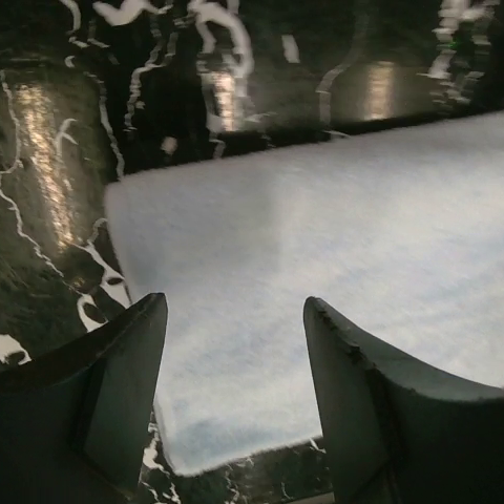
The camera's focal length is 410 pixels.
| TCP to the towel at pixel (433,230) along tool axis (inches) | 2.2 |
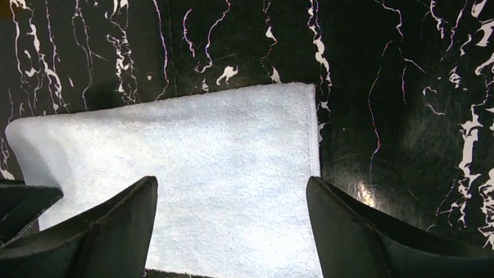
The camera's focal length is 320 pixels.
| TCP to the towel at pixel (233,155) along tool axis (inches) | 3.7 |
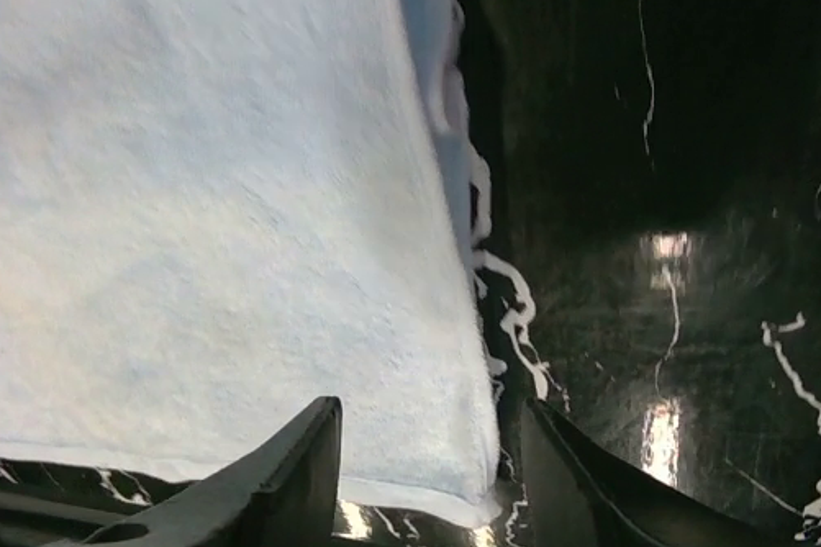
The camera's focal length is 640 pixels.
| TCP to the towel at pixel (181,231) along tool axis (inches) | 3.3 |
